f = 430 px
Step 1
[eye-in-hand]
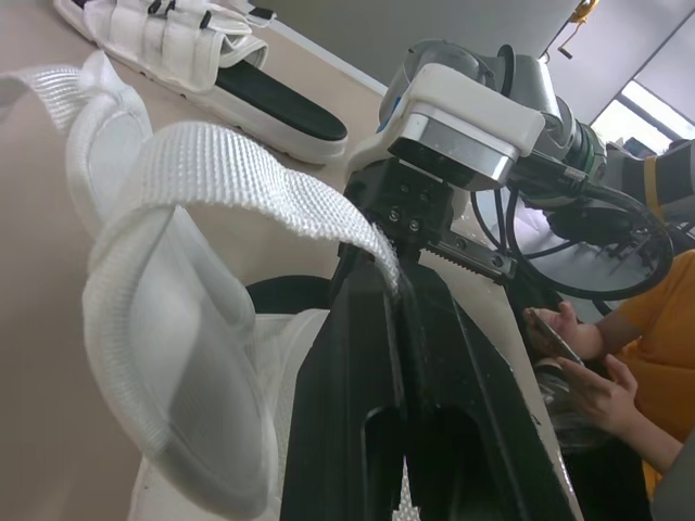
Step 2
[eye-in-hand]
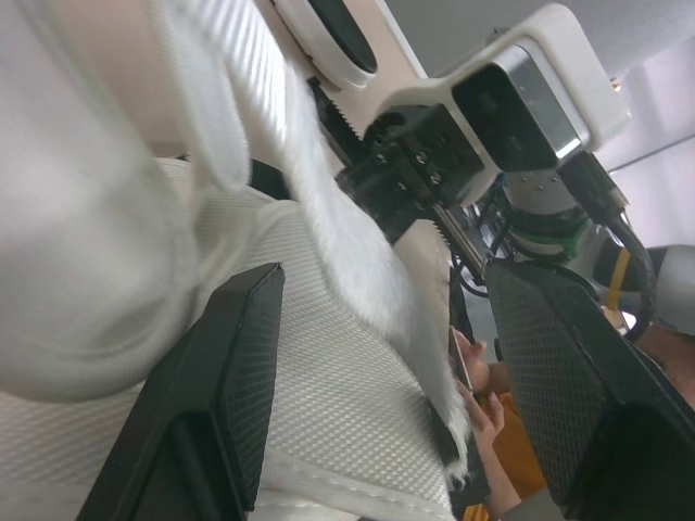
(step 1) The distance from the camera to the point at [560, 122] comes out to 27.2 centimetres.
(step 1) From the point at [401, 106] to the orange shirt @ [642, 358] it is 97.4 centimetres.
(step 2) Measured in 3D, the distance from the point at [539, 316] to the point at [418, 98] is 12.8 centimetres.
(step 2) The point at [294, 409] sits 9.0 centimetres from the camera.
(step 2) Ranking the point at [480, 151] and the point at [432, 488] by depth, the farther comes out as the point at [480, 151].
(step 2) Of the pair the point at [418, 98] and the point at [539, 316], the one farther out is the point at [418, 98].
